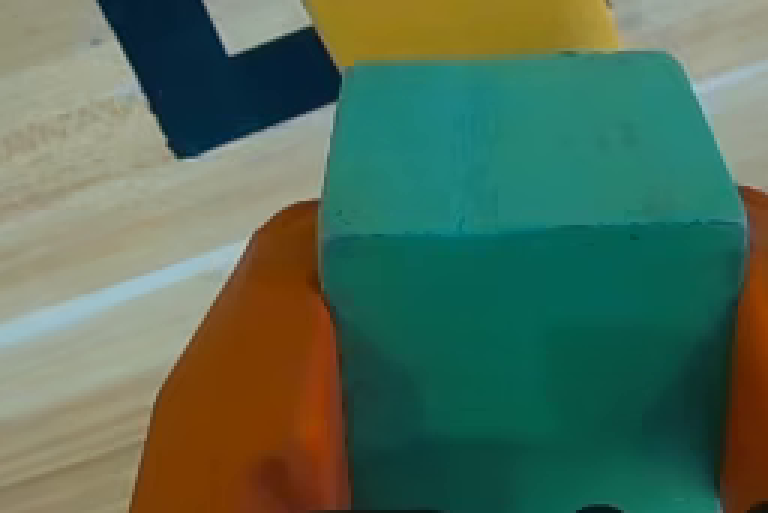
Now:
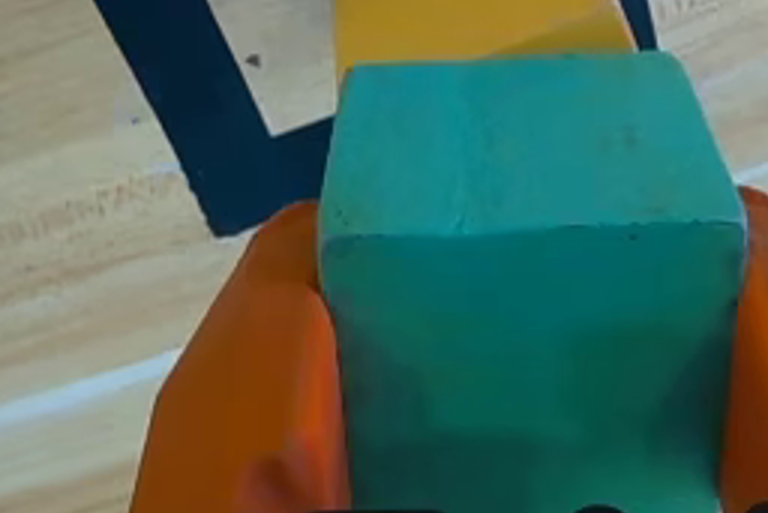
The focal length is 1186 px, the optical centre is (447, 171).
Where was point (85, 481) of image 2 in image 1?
[52, 413]
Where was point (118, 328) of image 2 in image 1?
[82, 254]
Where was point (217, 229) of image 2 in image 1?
[178, 150]
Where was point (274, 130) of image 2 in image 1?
[231, 50]
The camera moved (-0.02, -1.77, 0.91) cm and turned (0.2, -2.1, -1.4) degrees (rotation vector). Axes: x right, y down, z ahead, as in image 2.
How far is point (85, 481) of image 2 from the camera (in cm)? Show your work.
Same point in image 1: (52, 413)
Lens distortion: small
Corrected for the turn = (52, 413) rotated by (-0.2, 2.1, 1.4) degrees = (94, 405)
Disparity in y = 405 - 481 = -76 px
Pixels from centre = 405 - 171 = 234 px
Depth = (focal length · move down - pixels from centre · move ahead) / disparity = (1186 · (-1.77) - 234 · 0.91) / (-76) = (-2099.22 - 212.94) / (-76) = -2312.16 / (-76) = 30.4 cm
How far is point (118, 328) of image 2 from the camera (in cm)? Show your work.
Same point in image 1: (82, 254)
Lens distortion: small
Corrected for the turn = (82, 254) rotated by (-0.2, 2.1, 1.4) degrees = (127, 249)
Disparity in y = 249 - 328 = -79 px
Pixels from centre = 249 - 171 = 78 px
Depth = (focal length · move down - pixels from centre · move ahead) / disparity = (1186 · (-1.77) - 78 · 0.91) / (-79) = (-2099.22 - 70.98) / (-79) = -2170.2 / (-79) = 27.5 cm
